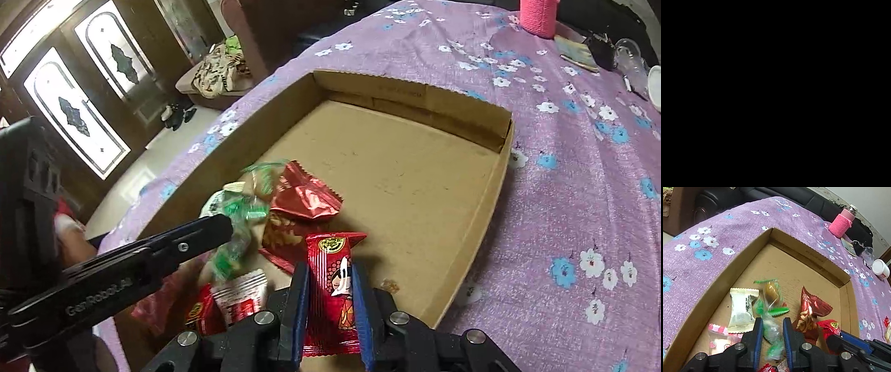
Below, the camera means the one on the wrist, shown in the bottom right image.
In this image, the depth of the dark red foil bag seen at (810, 310) is roughly 14.2 cm.
The real-world distance between the dark red foil bag seen at (810, 310) and the pink packet seen at (719, 335) is approximately 10.1 cm.
The real-world distance between point (839, 223) and the white jar seen at (880, 269) is approximately 31.3 cm.
Looking through the camera, the white packet seen at (740, 310) is about 12.4 cm away.
The camera depth at point (839, 223) is 51.7 cm.
